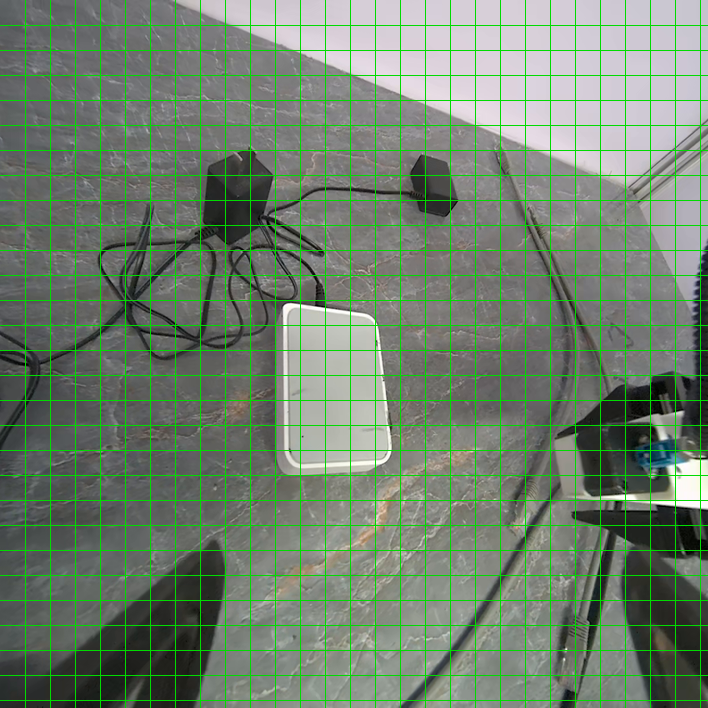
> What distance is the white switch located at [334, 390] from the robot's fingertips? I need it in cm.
Around 17.7 centimeters to the white switch located at [334, 390].
